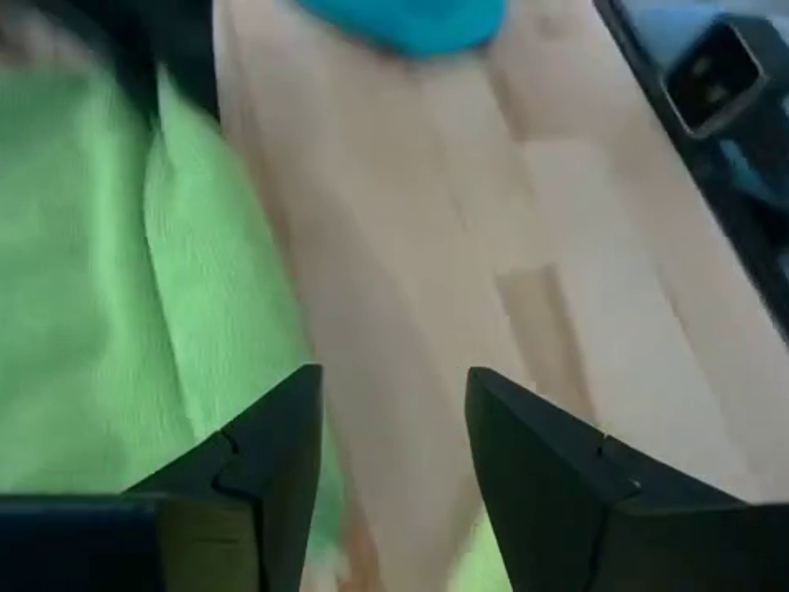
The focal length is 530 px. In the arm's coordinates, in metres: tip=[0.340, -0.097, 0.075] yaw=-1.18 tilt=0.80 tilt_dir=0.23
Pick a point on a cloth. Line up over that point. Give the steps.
Cloth: at (97, 314)
Spot straight below the gripper: (345, 458)
Error right in the picture ≈ -0.090 m
Error up in the picture ≈ 0.046 m
Picture right, in the arm's axes = (cos(yaw), sin(yaw)) = (cos(-1.18), sin(-1.18)) = (0.381, -0.925)
Picture up, in the arm's axes = (-sin(yaw), cos(yaw)) = (0.925, 0.381)
Move = error right × picture right + error up × picture up = -0.090 × (0.381, -0.925) + 0.046 × (0.925, 0.381) = (0.008, 0.101) m
New position = tip + move = (0.340, -0.097) + (0.008, 0.101) = (0.348, 0.004) m
Length of the move = √(0.008² + 0.101²) = 0.101 m
Lined up before the move (within 0.02 m)? 0.101 ≥ 0.02, so no
